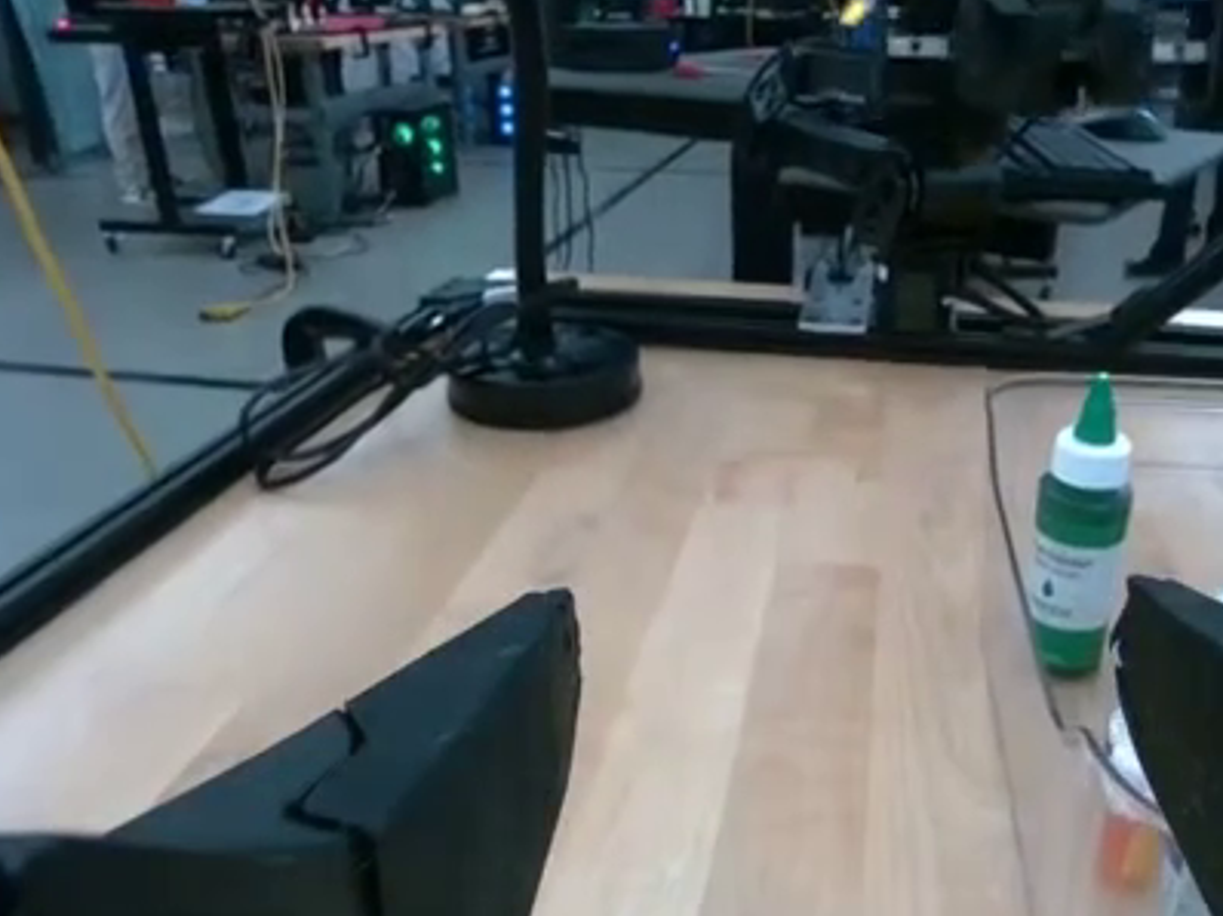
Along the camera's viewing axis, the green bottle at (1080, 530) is 15 inches out.
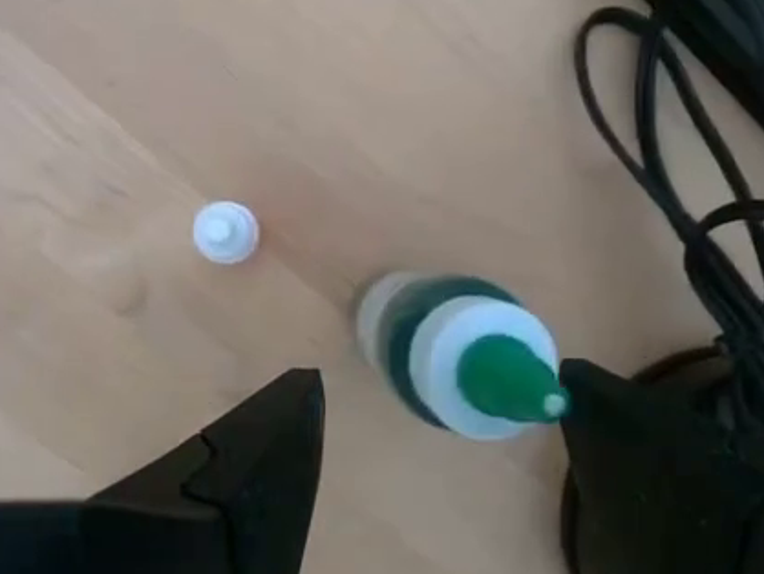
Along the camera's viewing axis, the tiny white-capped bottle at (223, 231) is 6 inches out.
